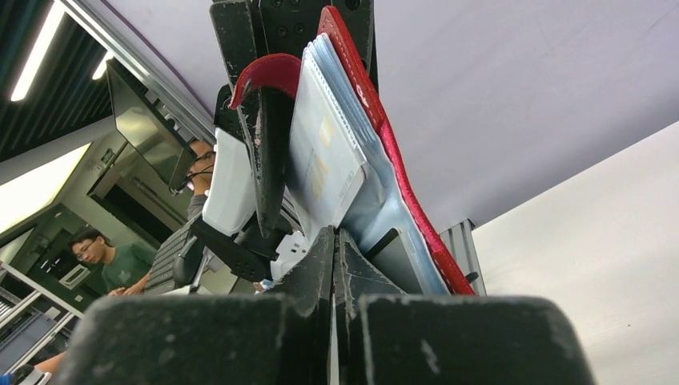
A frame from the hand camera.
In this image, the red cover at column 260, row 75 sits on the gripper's left.
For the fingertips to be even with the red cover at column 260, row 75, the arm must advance 7.2 cm.
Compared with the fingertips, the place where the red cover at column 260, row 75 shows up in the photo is higher.
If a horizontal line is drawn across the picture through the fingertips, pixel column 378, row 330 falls below it.
